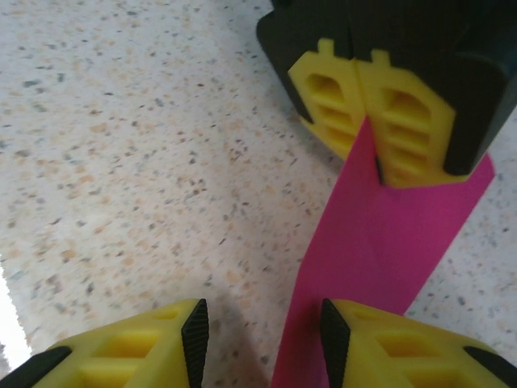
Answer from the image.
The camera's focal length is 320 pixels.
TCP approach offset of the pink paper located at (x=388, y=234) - 0.04 metres
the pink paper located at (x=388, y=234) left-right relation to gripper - right
